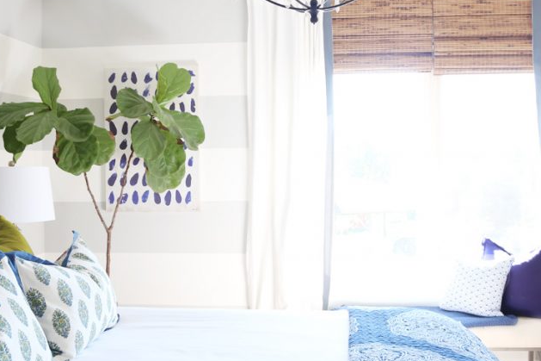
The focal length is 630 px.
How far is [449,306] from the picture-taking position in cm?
375

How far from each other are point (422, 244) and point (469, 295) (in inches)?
21.5

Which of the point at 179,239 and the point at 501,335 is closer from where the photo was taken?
the point at 501,335

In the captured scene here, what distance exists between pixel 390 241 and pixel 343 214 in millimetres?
358

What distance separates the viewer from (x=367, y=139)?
4171mm

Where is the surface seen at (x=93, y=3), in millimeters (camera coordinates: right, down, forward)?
(-1192, -1192, 4213)

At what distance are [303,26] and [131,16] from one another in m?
1.16

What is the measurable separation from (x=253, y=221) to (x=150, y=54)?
1.30 metres

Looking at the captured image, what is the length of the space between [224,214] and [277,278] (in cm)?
54

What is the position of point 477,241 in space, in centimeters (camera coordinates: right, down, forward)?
(134, 39, 412)

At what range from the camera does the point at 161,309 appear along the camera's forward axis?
2787 mm

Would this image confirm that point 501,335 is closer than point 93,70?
Yes

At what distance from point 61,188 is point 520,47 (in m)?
3.15

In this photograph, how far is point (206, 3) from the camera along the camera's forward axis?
13.5ft

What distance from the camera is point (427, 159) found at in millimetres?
4127

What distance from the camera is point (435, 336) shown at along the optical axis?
2.28 m

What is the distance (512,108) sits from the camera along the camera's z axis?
4102 millimetres

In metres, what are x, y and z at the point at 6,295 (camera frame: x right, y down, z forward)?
(-0.71, 0.31, 1.71)

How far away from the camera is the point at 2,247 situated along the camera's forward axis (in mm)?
2212

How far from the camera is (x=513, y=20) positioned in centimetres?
400
